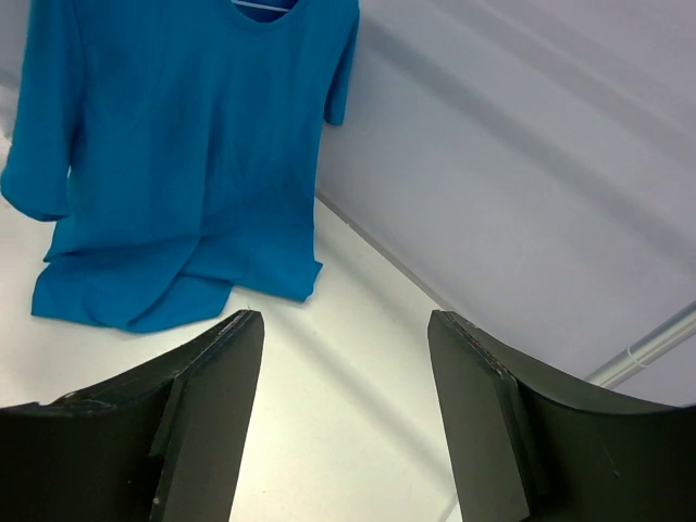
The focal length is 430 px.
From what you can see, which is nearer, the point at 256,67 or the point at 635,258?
the point at 256,67

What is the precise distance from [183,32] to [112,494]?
0.470 metres

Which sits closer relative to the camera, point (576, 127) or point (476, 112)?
point (576, 127)

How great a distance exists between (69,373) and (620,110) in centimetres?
68.9

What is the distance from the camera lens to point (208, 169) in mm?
555

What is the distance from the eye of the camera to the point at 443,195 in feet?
2.228

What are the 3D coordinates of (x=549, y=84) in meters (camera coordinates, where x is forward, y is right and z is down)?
(0.526, 0.255, -0.217)

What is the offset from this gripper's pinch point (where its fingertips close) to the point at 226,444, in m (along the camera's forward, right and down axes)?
(-0.040, -0.030, 0.027)

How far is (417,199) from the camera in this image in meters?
0.711

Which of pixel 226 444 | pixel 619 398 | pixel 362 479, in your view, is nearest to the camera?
pixel 619 398

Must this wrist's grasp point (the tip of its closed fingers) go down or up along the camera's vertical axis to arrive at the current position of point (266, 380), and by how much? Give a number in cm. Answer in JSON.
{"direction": "down", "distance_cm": 13.0}

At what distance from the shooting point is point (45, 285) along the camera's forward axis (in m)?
0.491

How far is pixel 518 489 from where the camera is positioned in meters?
0.072

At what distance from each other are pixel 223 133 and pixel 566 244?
0.488 metres

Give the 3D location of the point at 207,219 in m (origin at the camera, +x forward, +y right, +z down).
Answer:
(0.600, -0.192, -0.056)

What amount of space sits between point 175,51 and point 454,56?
35.8cm

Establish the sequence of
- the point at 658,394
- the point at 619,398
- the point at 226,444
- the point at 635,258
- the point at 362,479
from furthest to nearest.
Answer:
1. the point at 658,394
2. the point at 635,258
3. the point at 362,479
4. the point at 226,444
5. the point at 619,398

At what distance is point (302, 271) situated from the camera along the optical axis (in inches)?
25.69

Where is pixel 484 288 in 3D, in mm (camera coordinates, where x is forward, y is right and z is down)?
(708, 232, 49)

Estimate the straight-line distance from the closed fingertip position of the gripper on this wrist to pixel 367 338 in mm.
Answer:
494

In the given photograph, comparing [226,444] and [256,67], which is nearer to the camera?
[226,444]

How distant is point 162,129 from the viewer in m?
0.486

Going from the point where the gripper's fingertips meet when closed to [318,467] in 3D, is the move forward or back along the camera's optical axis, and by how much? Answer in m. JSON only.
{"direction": "forward", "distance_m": 0.342}

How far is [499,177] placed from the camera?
0.614 metres

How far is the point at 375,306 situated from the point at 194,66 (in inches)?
16.38

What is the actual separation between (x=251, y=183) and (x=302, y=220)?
0.106 metres

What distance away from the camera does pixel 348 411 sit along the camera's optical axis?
0.548 m
